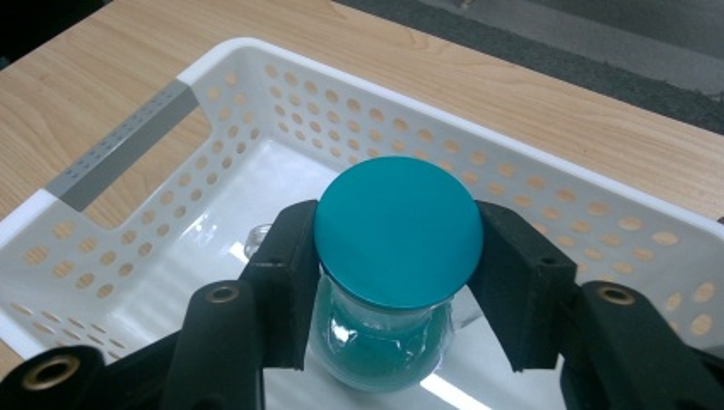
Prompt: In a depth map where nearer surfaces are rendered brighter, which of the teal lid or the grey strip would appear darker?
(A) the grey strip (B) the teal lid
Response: A

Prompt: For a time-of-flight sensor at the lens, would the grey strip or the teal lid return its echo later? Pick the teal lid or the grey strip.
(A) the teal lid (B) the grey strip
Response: B

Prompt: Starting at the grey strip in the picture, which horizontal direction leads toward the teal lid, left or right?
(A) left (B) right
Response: B

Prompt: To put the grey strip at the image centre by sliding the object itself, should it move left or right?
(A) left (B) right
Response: B

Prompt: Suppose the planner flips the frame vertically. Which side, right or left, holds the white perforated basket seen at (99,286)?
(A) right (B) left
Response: B

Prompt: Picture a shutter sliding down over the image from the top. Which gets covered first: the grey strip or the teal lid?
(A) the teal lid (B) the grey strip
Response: B

